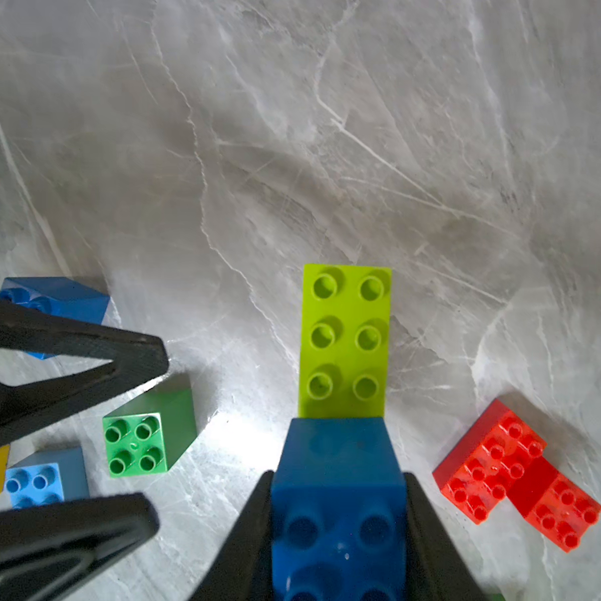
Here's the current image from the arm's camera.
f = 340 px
[request] Does the lime-green brick at (x=346, y=338) sit farther than 1 centimeter from the gripper's aim axis? True or false?
[reply] true
[request] In the camera image, is the lime-green brick at (x=346, y=338) up or down from the blue brick at (x=335, y=447)?
[reply] up
[request] Along the gripper's pointing axis, does a displacement of 5 centimeters leave the fingertips short of the plane level with the lime-green brick at (x=346, y=338)? True or false?
[reply] false
